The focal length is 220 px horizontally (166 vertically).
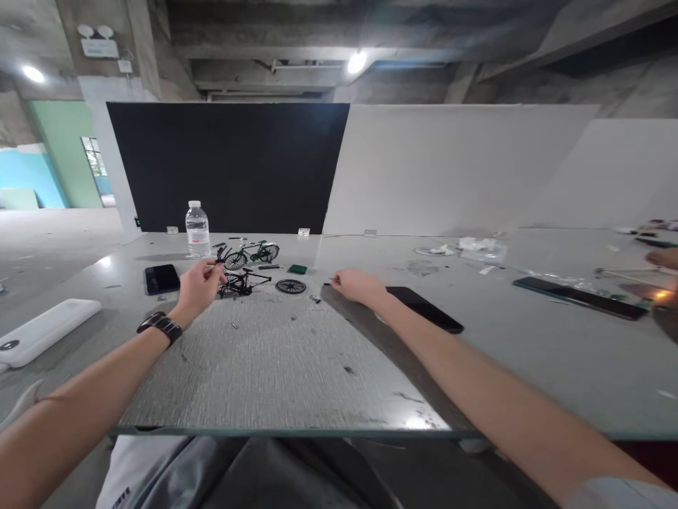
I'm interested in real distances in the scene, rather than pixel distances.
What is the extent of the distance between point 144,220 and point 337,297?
0.843m

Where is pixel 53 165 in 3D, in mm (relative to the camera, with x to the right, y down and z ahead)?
(-6227, -2774, 2912)

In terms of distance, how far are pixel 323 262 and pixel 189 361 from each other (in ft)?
1.579

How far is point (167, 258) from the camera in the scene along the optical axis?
0.522m

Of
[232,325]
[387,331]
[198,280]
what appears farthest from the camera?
[387,331]

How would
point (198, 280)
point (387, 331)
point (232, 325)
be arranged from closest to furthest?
point (198, 280) → point (232, 325) → point (387, 331)

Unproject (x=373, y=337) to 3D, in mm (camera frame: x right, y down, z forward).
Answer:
(48, 178, 415)

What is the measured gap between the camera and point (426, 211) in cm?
113.4

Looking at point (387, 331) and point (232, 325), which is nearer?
point (232, 325)

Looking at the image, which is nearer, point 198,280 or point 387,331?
point 198,280

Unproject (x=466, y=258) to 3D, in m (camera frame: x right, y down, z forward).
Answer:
(0.381, 0.016, 0.944)

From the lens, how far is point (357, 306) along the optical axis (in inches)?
19.32

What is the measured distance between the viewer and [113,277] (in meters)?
0.381

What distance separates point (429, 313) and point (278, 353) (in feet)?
1.007

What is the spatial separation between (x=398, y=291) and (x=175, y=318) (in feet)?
1.455

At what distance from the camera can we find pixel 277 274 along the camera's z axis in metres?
0.560

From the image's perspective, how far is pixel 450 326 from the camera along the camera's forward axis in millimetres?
490

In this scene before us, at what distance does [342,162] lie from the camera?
88.6 cm

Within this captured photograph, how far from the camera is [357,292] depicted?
0.469 metres

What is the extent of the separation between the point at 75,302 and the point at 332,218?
90.4cm

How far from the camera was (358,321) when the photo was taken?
449 mm

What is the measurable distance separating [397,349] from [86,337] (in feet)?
1.612
